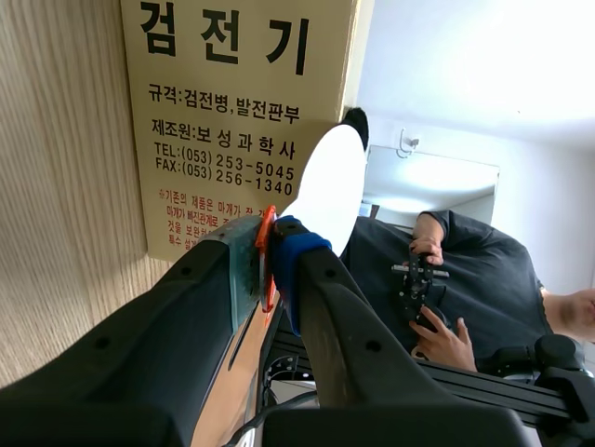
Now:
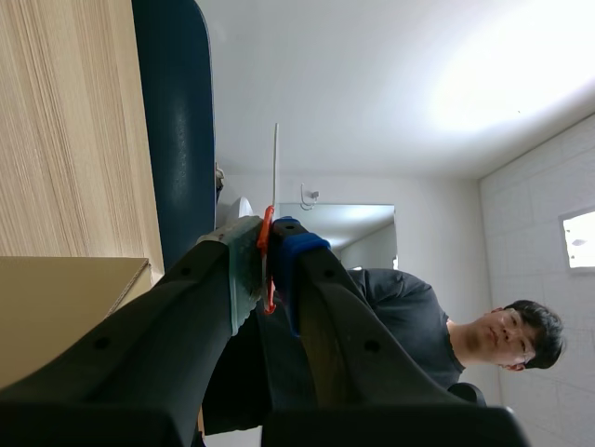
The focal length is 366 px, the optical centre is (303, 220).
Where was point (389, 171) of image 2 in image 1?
[503, 129]
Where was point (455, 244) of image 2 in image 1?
[561, 222]
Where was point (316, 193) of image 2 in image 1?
[416, 141]
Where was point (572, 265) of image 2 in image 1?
out of view
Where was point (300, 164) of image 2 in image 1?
[407, 106]
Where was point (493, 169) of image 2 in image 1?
out of view
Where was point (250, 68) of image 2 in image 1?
out of view
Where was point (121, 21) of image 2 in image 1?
out of view
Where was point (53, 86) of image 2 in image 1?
out of view
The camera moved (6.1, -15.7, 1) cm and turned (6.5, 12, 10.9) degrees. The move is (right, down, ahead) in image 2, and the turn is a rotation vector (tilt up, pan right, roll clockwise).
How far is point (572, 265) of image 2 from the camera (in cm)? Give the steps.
Match in image 1: out of view, so can't triangulate
Estimated depth ≈ 195.2 cm
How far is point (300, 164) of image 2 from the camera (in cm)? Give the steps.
Match in image 1: (407, 106)
Lens distortion: small
Corrected for the turn = (407, 106) rotated by (-6.5, -12, -10.9) degrees = (308, 143)
Parallax in y = 143 − 164 = -21 px
Pixels from centre = 143 − 220 = -77 px
Depth = (focal length × move down − pixels from centre × move ahead) / parallax = (366 × (-15.7) − (-77) × 1) / (-21) = (-5746.2 − (-77)) / (-21) = -5669.2 / (-21) = 270.0 cm
